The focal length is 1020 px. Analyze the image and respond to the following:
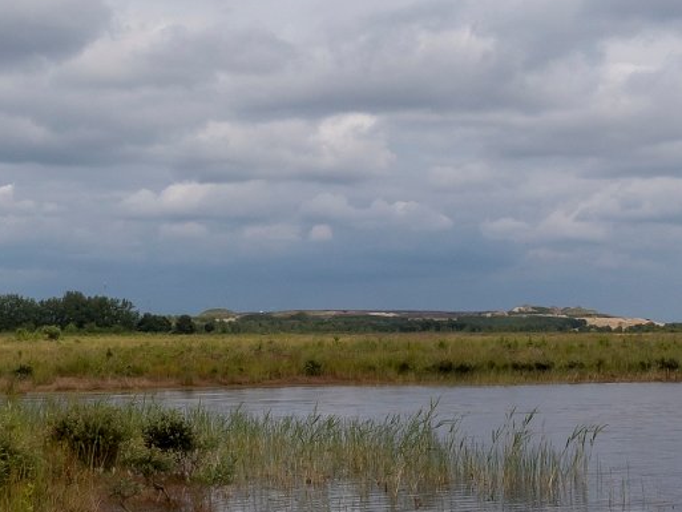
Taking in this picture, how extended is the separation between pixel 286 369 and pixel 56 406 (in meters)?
29.0

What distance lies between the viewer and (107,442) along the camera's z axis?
16.6 m

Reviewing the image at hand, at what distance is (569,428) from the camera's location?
25.9 m

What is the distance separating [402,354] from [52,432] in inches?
1349

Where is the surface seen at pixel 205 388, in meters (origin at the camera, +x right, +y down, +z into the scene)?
(-5.92, 5.82, 44.60)

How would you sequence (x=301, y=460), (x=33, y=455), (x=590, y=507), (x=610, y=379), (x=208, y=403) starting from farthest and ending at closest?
(x=610, y=379), (x=208, y=403), (x=301, y=460), (x=590, y=507), (x=33, y=455)

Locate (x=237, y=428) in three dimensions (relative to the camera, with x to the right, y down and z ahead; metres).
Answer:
(-2.13, 3.55, 20.93)

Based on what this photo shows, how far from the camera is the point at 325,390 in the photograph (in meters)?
43.4

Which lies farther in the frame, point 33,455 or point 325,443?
point 325,443

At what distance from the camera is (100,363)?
46269 millimetres

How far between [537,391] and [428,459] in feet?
73.5

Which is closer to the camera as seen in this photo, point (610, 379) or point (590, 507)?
point (590, 507)

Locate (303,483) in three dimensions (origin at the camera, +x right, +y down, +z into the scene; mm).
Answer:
(-647, 3958, 17737)

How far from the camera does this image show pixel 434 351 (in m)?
52.4

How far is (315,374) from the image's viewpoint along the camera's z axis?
158ft

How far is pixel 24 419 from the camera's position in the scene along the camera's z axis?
18.6m

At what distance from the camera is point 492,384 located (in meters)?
43.7

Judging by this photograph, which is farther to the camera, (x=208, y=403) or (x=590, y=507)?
(x=208, y=403)

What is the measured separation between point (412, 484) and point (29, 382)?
2912 centimetres

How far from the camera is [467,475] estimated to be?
17994mm

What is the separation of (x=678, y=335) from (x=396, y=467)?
64129 mm

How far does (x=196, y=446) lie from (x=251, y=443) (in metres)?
4.68

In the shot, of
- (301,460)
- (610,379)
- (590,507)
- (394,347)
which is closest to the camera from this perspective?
(590,507)
